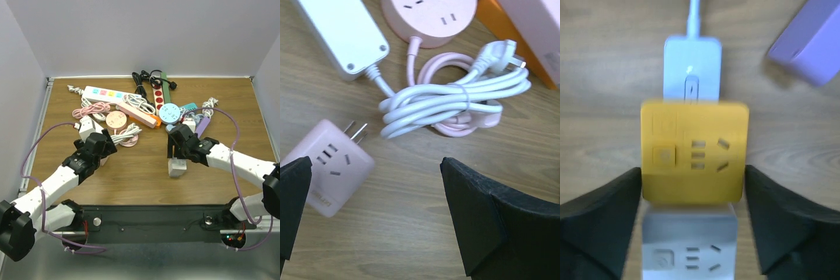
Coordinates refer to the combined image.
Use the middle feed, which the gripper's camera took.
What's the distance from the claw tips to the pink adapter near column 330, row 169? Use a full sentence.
Measured at the fingertips, my distance to the pink adapter near column 330, row 169 is 0.047 metres.
